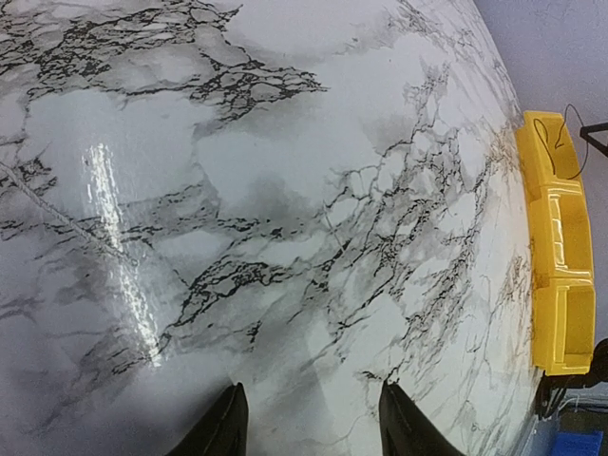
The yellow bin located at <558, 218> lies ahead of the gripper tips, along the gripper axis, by 24.6cm.
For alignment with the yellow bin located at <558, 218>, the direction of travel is right.
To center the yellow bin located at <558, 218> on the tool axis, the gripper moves 31.9cm right and 3.2cm down.
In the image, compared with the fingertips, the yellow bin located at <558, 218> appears higher.
